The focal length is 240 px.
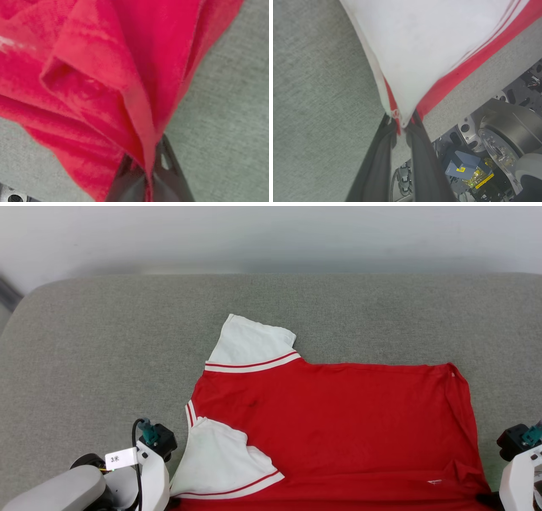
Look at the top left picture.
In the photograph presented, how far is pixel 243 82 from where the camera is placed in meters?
0.097

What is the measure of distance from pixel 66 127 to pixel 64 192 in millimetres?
53

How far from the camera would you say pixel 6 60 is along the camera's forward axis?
0.117 meters

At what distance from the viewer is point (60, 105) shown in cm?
11.4

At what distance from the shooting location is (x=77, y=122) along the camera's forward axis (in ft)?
0.387

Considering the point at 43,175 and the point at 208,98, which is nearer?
the point at 208,98

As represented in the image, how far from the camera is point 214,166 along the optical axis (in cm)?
10.9

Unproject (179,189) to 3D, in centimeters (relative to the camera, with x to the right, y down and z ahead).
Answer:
(1.4, 2.7, 7.0)

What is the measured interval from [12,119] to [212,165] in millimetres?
104

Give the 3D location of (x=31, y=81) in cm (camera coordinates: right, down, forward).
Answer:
(-4.9, -0.9, 11.6)

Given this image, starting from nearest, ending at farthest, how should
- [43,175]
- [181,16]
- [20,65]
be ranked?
[181,16], [20,65], [43,175]

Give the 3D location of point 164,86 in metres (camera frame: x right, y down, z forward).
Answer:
(0.013, -0.006, 0.100)

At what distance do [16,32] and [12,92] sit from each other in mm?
29

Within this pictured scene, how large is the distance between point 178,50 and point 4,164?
130 mm

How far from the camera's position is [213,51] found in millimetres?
98

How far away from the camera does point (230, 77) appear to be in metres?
0.098

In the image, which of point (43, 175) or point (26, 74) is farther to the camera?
point (43, 175)

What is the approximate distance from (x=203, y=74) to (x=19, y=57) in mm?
85

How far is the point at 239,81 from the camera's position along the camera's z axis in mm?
97

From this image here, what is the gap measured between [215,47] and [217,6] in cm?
1.5

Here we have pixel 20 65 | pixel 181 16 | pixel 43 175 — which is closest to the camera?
pixel 181 16

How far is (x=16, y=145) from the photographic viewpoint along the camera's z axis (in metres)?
0.143

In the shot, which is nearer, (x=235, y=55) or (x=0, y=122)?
(x=235, y=55)
